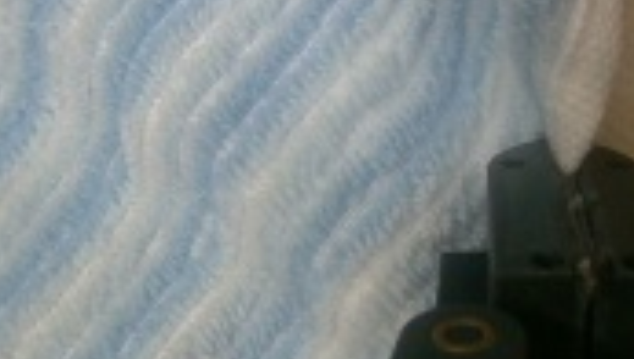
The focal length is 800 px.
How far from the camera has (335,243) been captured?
0.10m

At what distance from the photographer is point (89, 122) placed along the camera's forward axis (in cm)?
13.6

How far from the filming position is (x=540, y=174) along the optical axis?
0.09 m

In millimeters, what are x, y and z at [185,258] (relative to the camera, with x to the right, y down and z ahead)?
(-17, 11, 112)

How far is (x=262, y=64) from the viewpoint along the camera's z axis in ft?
0.36

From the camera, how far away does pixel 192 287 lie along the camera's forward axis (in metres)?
0.11

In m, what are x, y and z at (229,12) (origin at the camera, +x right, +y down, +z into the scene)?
(-0.011, -0.023, 0.114)

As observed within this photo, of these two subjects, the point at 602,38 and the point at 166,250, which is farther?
the point at 166,250

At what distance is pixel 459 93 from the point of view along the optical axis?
0.10 m

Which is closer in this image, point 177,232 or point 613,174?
point 613,174

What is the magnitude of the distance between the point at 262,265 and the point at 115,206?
0.128 feet

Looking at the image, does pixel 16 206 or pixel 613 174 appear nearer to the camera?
pixel 613 174

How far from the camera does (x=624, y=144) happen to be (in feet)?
0.34

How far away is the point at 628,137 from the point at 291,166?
46 mm

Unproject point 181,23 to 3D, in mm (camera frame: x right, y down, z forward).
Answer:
(-18, -22, 116)

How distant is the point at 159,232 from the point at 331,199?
0.116ft

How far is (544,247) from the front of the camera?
0.253 feet

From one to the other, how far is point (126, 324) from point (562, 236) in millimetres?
73

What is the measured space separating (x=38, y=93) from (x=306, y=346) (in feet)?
0.22

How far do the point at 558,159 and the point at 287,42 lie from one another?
0.04 meters

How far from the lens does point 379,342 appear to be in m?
0.10
